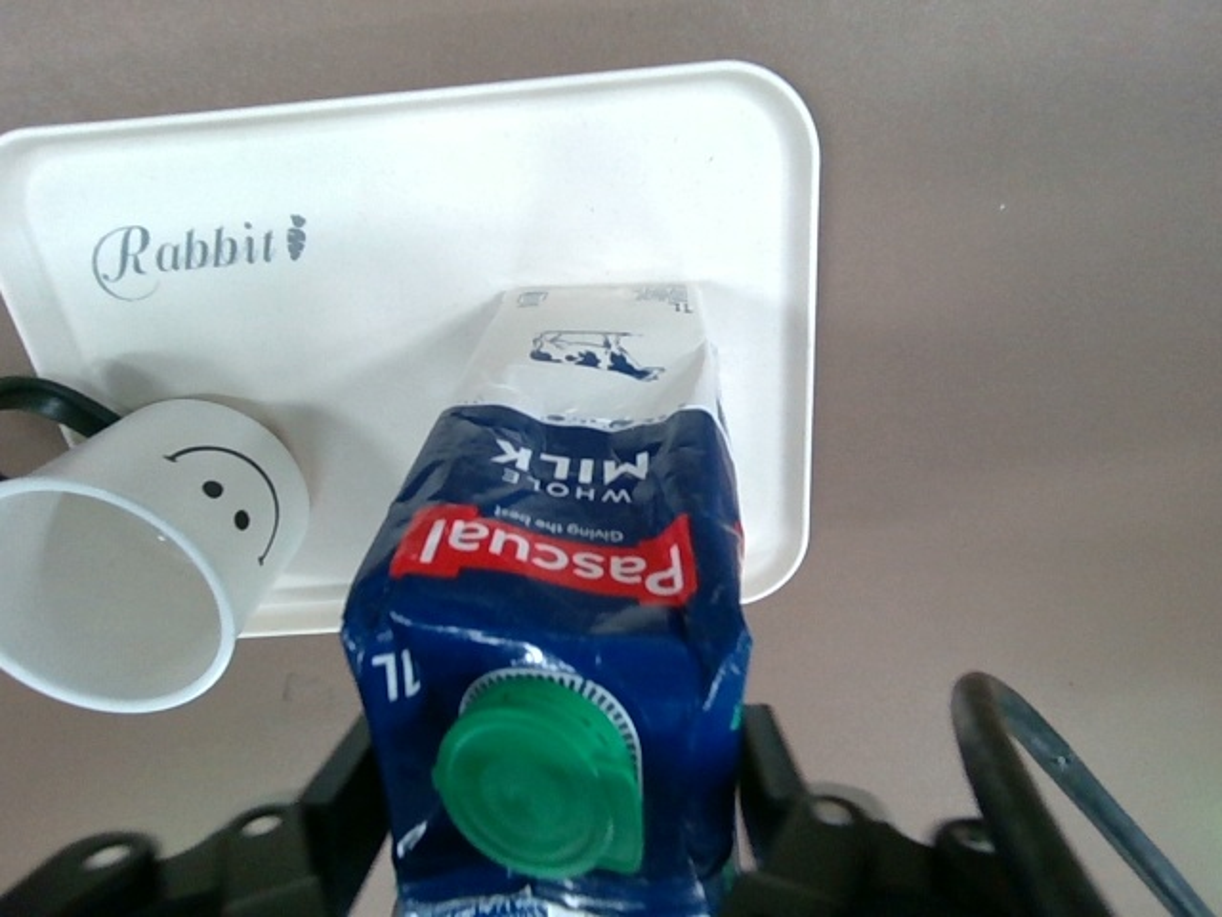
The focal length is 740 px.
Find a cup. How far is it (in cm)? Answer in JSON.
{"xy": [107, 597], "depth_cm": 28.0}
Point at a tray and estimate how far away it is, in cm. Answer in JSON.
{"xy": [298, 266], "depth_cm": 28.6}
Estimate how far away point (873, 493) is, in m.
0.331
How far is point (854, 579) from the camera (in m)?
0.350
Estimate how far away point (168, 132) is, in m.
0.267
